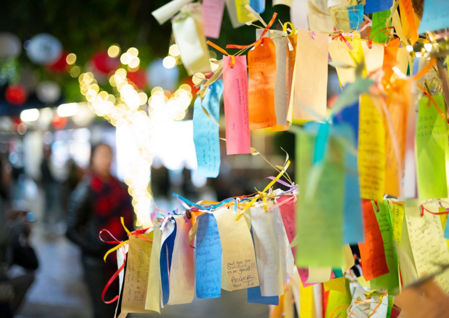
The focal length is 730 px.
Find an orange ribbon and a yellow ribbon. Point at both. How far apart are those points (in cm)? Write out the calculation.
Orange ribbon: at (259, 38), depth ~ 126.8 cm
Yellow ribbon: at (263, 192), depth ~ 130.0 cm
Gap across the image ~ 26.7 cm
Depth gap = 130.0 - 126.8 = 3.2 cm
Total distance = sqrt(gap across the image**2 + depth gap**2) = sqrt(26.7**2 + 3.2**2) = 26.9 cm
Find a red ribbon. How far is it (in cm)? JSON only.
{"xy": [116, 272], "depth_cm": 131.7}
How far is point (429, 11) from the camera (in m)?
1.09
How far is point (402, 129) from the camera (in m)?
1.02
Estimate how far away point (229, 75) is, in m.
1.29
